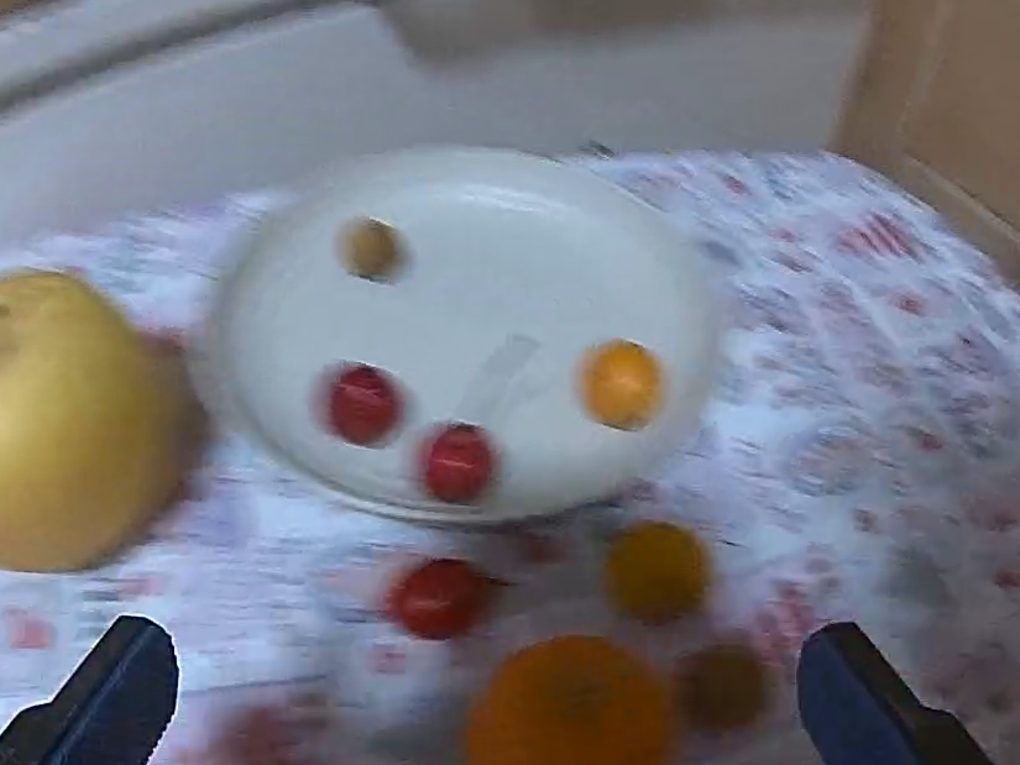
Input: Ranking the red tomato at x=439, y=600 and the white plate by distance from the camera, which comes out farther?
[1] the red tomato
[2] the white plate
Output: 2
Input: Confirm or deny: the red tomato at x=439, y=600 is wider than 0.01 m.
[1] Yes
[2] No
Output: 1
